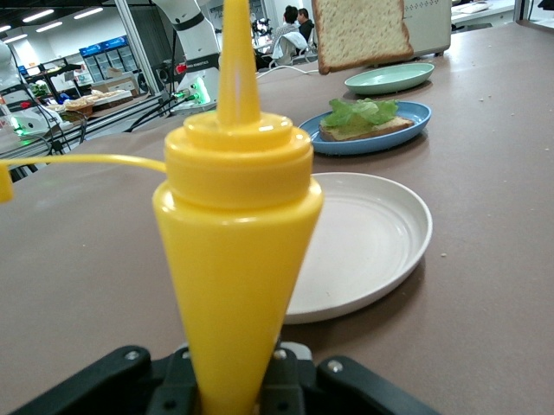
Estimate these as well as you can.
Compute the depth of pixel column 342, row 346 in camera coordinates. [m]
0.194 m
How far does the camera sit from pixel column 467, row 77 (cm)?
69.2 cm
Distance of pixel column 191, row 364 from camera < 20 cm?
Yes
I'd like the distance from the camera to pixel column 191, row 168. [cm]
6.7 cm
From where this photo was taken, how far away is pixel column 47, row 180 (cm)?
70.4 cm
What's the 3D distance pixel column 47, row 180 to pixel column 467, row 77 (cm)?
91.1 cm
